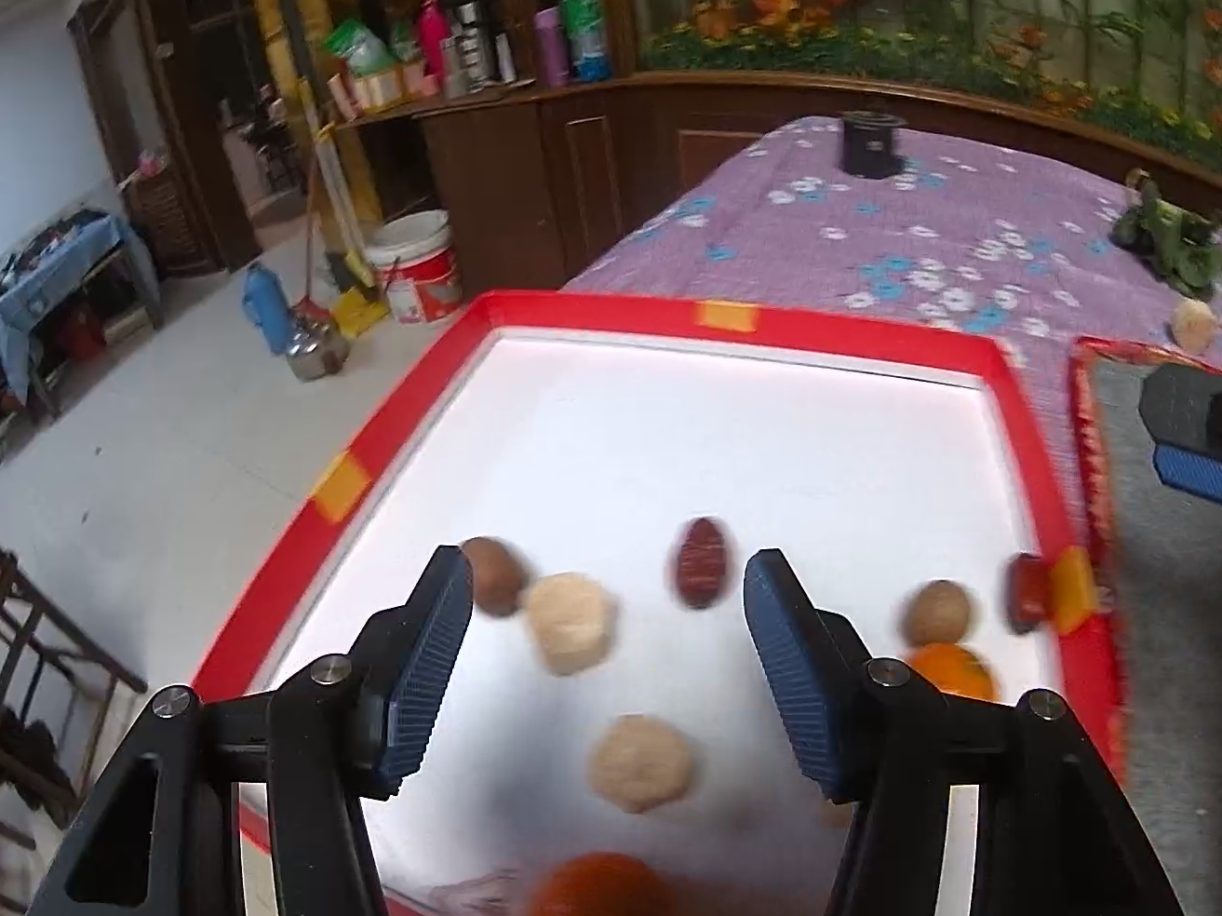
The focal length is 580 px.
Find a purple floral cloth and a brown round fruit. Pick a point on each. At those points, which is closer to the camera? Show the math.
Purple floral cloth: pixel (993, 242), depth: about 37.5 cm
Brown round fruit: pixel (497, 570), depth: about 17.2 cm
Depths: 17.2 < 37.5
Closer: brown round fruit
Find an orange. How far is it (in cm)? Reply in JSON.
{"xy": [951, 666], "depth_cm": 11.9}
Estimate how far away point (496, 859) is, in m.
0.118
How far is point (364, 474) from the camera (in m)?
0.219
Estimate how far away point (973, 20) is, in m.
0.901
